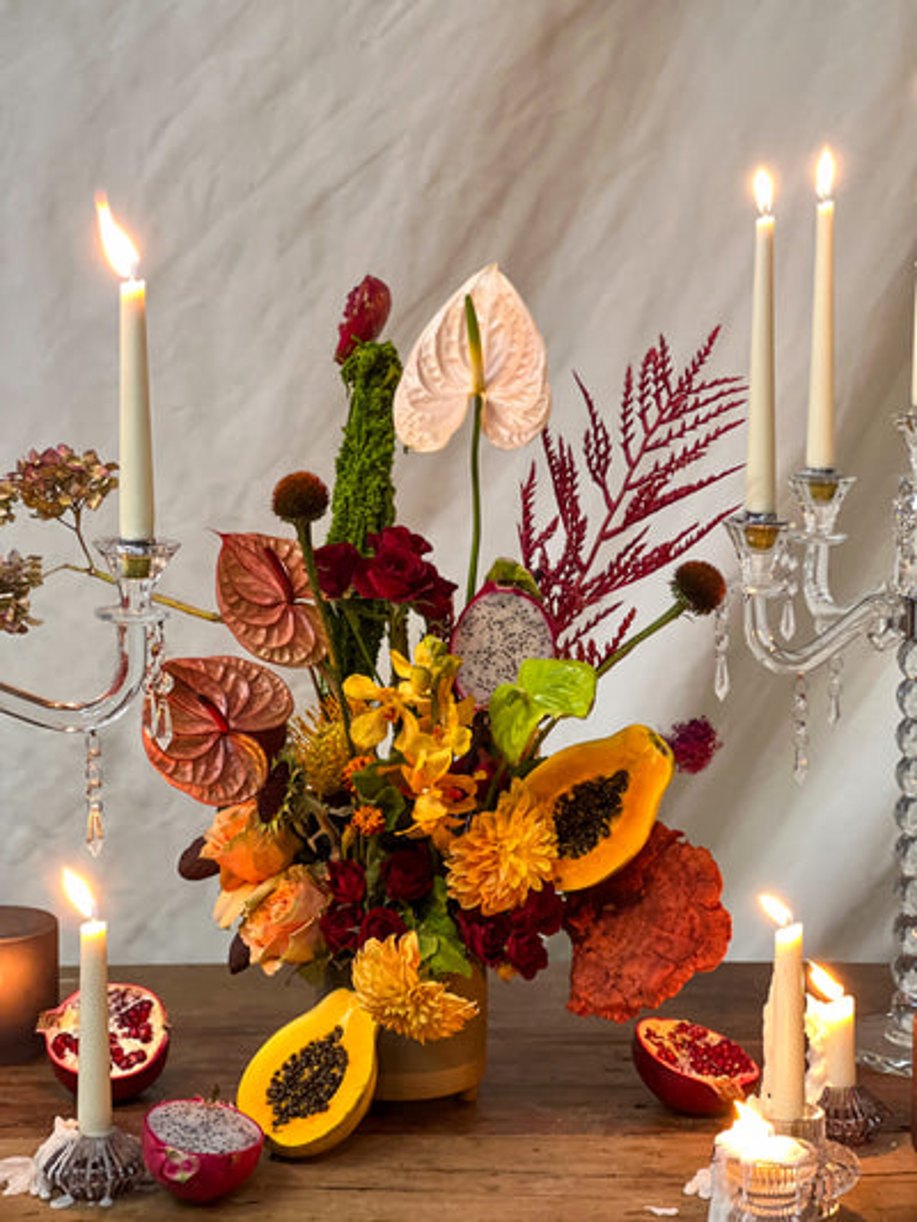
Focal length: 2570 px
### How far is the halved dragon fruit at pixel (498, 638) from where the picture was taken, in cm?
About 172.1 cm.

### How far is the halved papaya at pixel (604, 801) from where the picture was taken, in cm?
About 173.5 cm.

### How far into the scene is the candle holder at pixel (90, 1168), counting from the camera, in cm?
About 163.3 cm.

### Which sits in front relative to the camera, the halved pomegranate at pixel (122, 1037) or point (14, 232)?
The halved pomegranate at pixel (122, 1037).

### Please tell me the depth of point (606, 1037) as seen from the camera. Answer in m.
About 1.910 m.

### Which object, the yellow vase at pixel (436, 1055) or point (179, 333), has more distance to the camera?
Point (179, 333).

